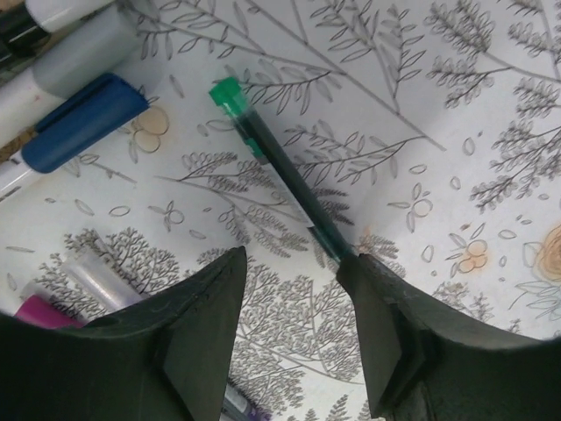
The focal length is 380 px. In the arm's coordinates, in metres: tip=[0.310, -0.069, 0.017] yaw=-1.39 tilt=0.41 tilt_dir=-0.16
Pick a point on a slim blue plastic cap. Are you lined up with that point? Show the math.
Slim blue plastic cap: pixel (109, 103)
Spot straight below the gripper: (292, 251)
Gap right in the picture ≈ -0.055 m
Gap up in the picture ≈ 0.064 m
Picture right, in the arm's axes = (cos(yaw), sin(yaw)) = (cos(-1.39), sin(-1.39)) = (0.180, -0.984)
Picture up, in the arm's axes = (-sin(yaw), cos(yaw)) = (0.984, 0.180)
Move = gap right × picture right + gap up × picture up = -0.055 × (0.180, -0.984) + 0.064 × (0.984, 0.180) = (0.053, 0.066) m
New position = tip + move = (0.310, -0.069) + (0.053, 0.066) = (0.363, -0.003) m
Distance to move = √(0.053² + 0.066²) = 0.085 m
Lined up (within 0.02 m)? 0.085 ≥ 0.02, so no
